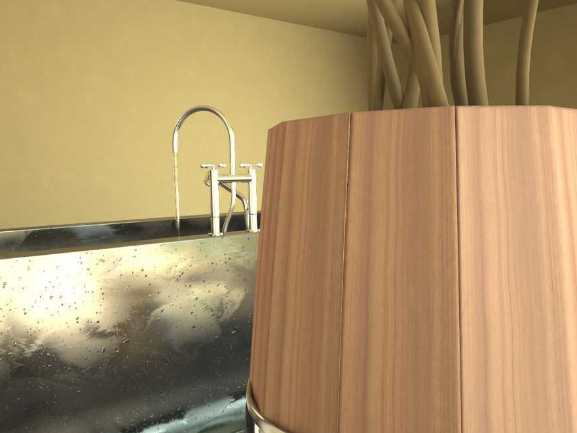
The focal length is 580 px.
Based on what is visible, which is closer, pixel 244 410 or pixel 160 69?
pixel 244 410

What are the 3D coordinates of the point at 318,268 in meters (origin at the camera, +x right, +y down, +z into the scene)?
(0.01, 0.03, 0.28)

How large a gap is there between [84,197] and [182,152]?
107cm

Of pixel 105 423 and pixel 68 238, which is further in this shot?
pixel 68 238

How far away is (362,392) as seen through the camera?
27 centimetres

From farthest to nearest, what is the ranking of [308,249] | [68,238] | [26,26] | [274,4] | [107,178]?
[274,4]
[107,178]
[26,26]
[68,238]
[308,249]

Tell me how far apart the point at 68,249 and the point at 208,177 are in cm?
68

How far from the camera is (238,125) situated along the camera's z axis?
20.0ft

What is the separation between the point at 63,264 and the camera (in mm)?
1633

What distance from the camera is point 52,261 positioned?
161 centimetres

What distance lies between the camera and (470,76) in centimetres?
33

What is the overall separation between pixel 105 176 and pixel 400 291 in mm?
5217

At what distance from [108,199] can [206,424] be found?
361cm

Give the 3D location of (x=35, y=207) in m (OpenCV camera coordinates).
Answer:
(-2.11, -0.08, 4.80)

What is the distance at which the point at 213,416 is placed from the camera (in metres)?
1.98

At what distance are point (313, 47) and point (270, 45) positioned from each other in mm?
636

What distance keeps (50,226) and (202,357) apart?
110 centimetres

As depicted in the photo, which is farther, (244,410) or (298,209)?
(244,410)

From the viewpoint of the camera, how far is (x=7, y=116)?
4634mm

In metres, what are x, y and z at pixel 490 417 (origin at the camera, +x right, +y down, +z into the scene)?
(0.09, 0.09, 0.25)

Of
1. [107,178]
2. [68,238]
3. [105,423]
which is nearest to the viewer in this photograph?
[105,423]

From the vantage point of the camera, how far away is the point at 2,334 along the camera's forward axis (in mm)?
1534

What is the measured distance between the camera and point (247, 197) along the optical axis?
20.4 ft
